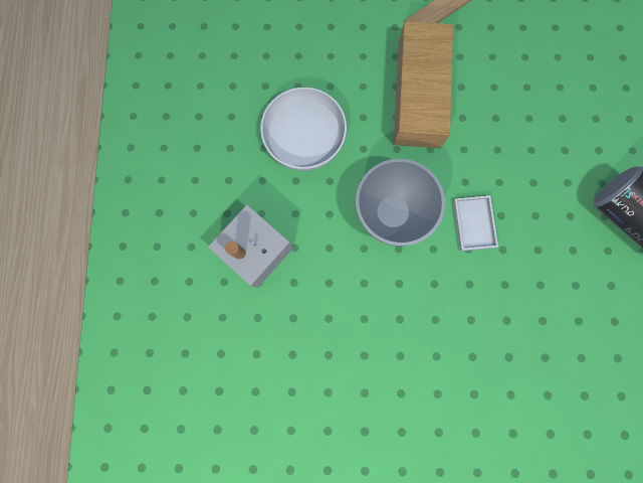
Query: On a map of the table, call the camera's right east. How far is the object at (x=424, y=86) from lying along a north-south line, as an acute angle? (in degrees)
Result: 8°
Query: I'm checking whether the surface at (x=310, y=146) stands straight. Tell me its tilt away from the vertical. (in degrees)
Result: 90°
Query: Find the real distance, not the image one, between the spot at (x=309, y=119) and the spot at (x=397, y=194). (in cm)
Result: 17.5 centimetres
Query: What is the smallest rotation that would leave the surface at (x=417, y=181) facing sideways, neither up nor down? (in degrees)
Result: 26°
